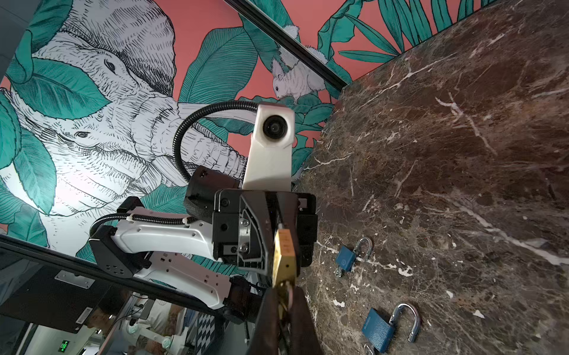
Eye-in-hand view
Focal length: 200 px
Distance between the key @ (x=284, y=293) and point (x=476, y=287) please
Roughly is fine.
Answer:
Approx. 25 centimeters.
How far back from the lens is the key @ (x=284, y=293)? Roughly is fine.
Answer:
Approx. 9 centimeters.
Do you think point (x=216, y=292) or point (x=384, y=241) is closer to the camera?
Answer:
Point (x=384, y=241).
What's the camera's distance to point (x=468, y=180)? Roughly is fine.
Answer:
Approx. 26 centimeters.
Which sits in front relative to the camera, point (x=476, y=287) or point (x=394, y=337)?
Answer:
Point (x=476, y=287).
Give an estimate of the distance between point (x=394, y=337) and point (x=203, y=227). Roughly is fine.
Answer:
Approx. 30 centimeters.
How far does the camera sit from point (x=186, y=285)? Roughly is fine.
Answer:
Approx. 43 centimeters.
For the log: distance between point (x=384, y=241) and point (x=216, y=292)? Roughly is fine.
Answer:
Approx. 38 centimeters.
